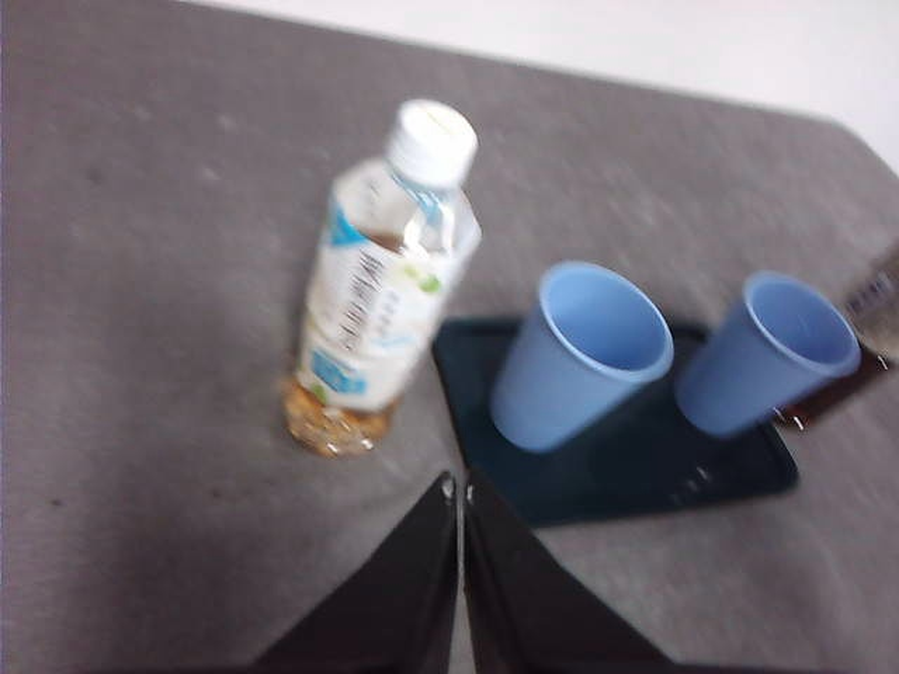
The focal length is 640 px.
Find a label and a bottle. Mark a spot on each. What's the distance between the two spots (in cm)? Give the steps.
Label: at (375, 301), depth ≈ 26.7 cm
Bottle: at (401, 238), depth ≈ 25.2 cm
Gap across the image ≈ 2.7 cm
Depth gap = 26.7 - 25.2 = 1.5 cm
Straight-line distance = √(gap across the image² + depth gap²) = √(2.7² + 1.5²) = 3.1 cm
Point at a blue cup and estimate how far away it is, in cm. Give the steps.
Pixel: (594, 340)
Edges: (545, 451), (626, 279)
Apparent span = √((626 - 545)² + (451 - 279)²) = 190 px
Physical span ≈ 12.1 cm
Distance from the camera = focal length × physical span / apparent span = 640 × 12.1 / 190 = 40.8 cm
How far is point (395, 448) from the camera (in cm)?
38.8
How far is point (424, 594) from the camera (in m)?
0.082
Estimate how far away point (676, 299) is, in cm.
57.7
